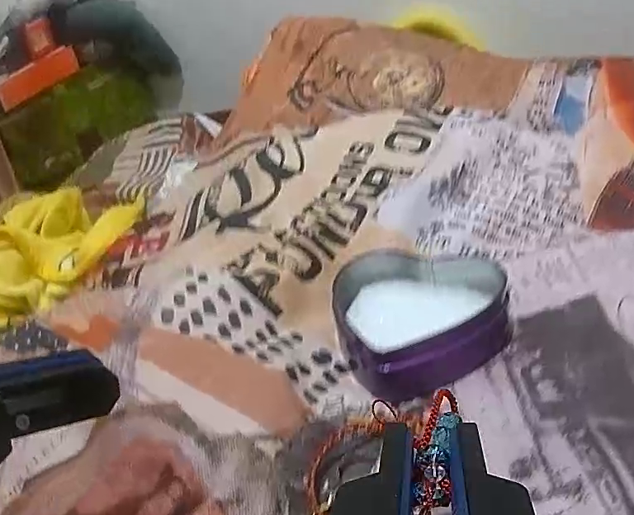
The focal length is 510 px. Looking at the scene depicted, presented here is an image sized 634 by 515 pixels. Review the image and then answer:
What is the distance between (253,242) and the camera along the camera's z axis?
37.7 cm

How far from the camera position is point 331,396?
25.6cm

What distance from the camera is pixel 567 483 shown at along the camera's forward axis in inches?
6.86

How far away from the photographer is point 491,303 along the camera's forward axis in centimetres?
24.8

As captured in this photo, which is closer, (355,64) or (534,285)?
(534,285)

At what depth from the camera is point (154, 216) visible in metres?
0.635

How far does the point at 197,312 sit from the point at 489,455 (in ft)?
0.600

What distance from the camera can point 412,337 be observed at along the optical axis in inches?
9.99

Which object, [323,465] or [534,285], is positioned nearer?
[323,465]

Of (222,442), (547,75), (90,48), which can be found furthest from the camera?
(90,48)

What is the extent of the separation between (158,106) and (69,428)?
1.801 metres

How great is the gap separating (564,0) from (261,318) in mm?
1338

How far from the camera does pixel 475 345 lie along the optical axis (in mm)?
246

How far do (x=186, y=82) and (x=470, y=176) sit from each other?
63.68 inches

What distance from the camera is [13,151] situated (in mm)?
1587

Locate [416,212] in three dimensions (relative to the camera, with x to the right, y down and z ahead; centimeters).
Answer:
(7.2, -3.3, 36.9)

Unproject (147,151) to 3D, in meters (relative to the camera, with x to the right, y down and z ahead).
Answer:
(-0.402, -0.250, 1.133)
